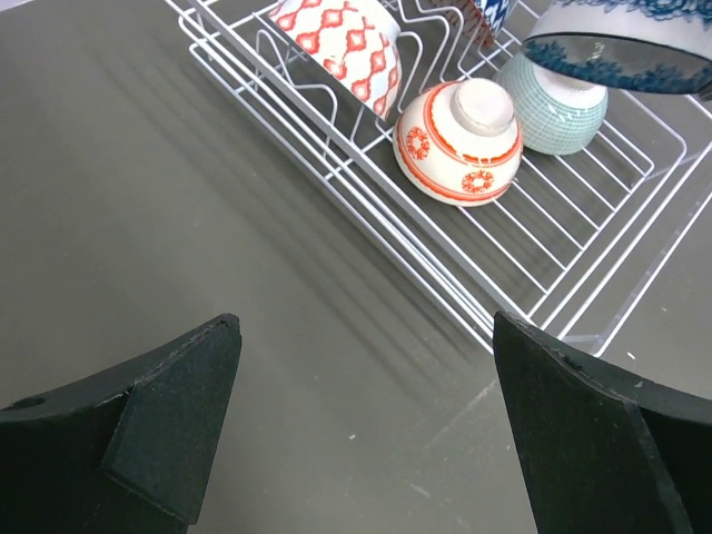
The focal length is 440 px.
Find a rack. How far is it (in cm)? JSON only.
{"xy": [540, 253], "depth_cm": 38.7}
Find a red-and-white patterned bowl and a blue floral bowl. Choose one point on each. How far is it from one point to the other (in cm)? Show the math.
Red-and-white patterned bowl: at (458, 134), depth ≈ 32.7 cm
Blue floral bowl: at (649, 36), depth ≈ 21.6 cm
Gap across the image ≈ 7.3 cm
Depth gap = 32.7 - 21.6 = 11.1 cm
Straight-line distance = √(gap across the image² + depth gap²) = √(7.3² + 11.1²) = 13.3 cm
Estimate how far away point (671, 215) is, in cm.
43.0
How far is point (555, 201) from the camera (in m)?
0.402
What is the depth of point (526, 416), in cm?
11.7
